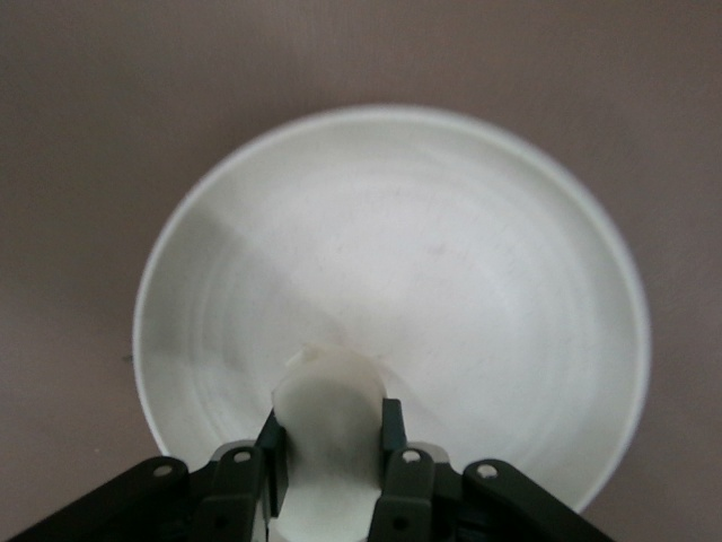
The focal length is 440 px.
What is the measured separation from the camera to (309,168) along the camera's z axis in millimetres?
170

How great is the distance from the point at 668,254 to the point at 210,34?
0.203 m

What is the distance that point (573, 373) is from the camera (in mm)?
183

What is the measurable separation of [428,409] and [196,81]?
0.551ft

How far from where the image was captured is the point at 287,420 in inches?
5.53

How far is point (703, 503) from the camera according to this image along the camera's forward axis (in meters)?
0.199

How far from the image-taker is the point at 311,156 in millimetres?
168

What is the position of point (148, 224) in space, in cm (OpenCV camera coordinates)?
(-9.3, -2.2, 18.8)

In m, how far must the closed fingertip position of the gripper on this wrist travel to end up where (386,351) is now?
0.044

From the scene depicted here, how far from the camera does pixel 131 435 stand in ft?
0.700

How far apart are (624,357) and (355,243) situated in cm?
11.8

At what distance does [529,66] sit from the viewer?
0.538ft

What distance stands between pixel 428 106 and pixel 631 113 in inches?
3.04

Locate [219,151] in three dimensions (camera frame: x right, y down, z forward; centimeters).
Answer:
(-6.0, -5.1, 17.9)

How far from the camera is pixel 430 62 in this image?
166 millimetres

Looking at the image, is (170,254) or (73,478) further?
(73,478)

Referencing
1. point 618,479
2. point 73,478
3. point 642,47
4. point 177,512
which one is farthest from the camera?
point 73,478

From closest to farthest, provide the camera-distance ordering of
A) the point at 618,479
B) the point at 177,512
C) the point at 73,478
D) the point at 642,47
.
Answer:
the point at 177,512 → the point at 642,47 → the point at 618,479 → the point at 73,478

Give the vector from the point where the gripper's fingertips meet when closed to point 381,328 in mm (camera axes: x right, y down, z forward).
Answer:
(18, -40, 23)

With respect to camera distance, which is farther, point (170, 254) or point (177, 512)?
point (170, 254)

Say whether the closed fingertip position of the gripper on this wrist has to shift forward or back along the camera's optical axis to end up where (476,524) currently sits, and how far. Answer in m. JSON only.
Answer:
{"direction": "back", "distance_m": 0.059}

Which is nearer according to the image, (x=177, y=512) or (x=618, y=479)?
(x=177, y=512)

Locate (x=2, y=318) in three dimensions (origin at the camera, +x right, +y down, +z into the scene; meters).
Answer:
(-0.169, 0.020, 0.203)

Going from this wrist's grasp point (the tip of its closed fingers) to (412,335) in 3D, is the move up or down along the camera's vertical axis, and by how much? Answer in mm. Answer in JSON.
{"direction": "up", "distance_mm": 37}

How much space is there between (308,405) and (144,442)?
0.404 ft

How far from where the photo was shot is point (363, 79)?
0.555 feet

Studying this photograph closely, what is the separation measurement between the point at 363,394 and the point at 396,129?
9.7 cm
